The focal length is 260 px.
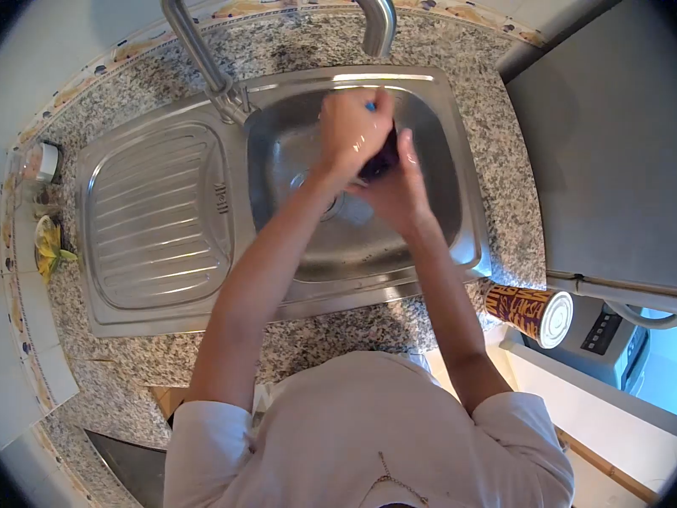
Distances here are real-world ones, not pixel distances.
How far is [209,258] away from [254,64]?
0.38 meters

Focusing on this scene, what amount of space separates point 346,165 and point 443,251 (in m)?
0.16

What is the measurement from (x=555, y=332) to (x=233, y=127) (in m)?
0.63

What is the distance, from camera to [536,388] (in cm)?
104.0

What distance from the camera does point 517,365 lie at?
46.90 inches

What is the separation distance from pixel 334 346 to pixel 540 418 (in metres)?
0.34

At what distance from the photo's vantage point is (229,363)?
0.22 metres

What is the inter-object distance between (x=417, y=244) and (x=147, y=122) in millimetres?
547

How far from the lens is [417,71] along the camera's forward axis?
16.18 inches

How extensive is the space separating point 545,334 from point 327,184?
364mm

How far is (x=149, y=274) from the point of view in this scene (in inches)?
15.38

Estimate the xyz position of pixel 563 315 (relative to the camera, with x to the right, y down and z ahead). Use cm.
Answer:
(34.4, 9.6, 27.8)

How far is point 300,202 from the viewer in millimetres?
260

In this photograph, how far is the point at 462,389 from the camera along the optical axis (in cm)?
28.0

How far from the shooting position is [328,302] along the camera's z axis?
1.375ft

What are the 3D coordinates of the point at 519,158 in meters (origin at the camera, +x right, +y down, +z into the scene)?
(0.399, -0.210, 0.441)

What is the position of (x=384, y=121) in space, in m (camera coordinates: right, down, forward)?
(0.048, -0.139, 0.245)

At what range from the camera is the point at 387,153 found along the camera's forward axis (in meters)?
0.29
